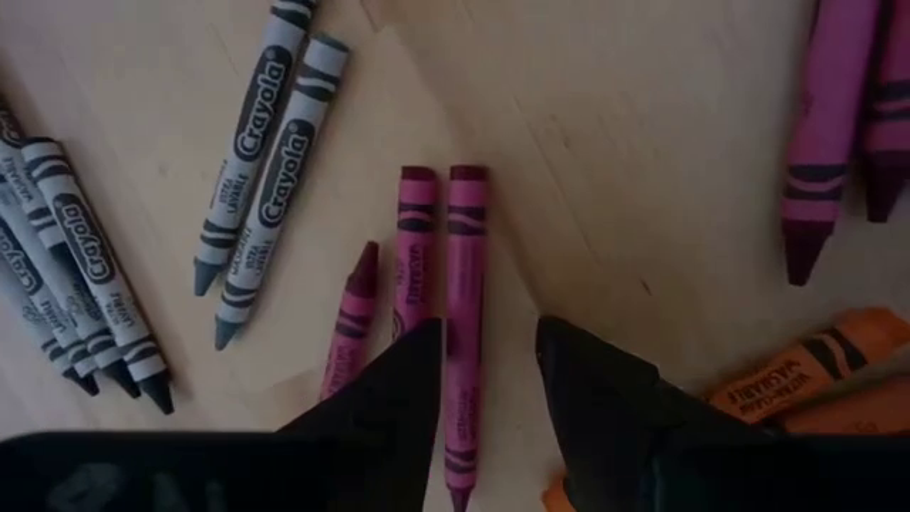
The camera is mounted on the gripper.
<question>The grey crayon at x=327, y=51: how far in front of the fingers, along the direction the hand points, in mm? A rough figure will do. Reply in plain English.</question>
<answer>The along-axis distance from the fingertips to the grey crayon at x=327, y=51 works out to 16 millimetres.</answer>
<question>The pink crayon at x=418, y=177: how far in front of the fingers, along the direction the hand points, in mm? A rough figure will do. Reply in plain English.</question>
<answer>The along-axis distance from the fingertips to the pink crayon at x=418, y=177 works out to 8 millimetres.</answer>
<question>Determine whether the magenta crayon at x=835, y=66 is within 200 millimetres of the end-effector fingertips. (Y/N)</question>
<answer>Y.</answer>
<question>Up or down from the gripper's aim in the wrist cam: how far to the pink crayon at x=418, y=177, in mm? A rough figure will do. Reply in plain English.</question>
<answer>Aligning the fingers with the pink crayon at x=418, y=177, as seen in the wrist camera, takes a vertical move of 37 millimetres up.</answer>
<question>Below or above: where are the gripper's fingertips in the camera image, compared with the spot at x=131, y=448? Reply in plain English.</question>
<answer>The gripper's fingertips appear above the spot at x=131, y=448 in the camera image.</answer>
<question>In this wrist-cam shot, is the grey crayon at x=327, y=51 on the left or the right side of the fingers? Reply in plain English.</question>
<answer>Measured against the claw, the grey crayon at x=327, y=51 lies left.</answer>
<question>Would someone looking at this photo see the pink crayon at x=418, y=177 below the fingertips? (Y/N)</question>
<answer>N.</answer>
